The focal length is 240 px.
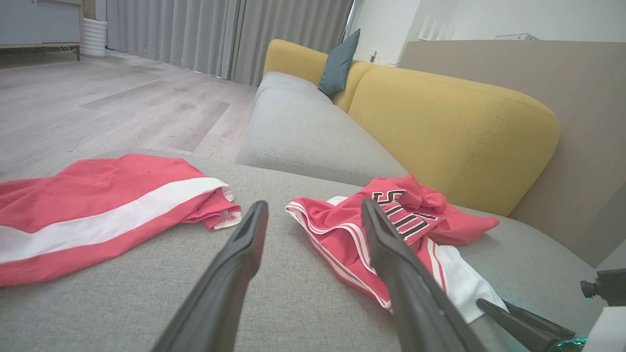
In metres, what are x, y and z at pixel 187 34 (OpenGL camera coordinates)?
(-1.651, 1.994, -3.053)

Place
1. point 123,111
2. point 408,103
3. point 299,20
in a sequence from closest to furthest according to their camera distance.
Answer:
point 408,103
point 123,111
point 299,20

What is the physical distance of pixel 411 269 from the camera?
0.068 meters

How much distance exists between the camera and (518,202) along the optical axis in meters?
0.765

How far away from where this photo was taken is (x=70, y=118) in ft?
3.843

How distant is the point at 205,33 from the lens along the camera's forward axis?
3080mm

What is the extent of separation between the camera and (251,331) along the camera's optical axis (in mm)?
195

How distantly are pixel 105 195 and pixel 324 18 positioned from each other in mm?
3772

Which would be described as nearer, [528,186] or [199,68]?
[528,186]

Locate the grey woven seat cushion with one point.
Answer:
(303,303)

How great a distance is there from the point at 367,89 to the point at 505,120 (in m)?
0.927

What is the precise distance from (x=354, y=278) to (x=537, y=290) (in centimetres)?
31.9

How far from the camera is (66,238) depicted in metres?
0.205

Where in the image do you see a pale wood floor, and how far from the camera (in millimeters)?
(98, 103), 1422 millimeters

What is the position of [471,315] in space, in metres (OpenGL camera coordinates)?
(0.181, -0.148, -0.265)

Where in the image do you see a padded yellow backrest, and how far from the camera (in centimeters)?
(455, 127), 71.3 centimeters

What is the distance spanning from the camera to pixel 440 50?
52.37 inches

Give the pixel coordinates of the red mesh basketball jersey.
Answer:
[332,234]

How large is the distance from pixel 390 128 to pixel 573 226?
69.4 centimetres

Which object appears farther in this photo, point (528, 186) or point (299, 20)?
point (299, 20)

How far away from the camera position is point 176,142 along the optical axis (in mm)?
1261
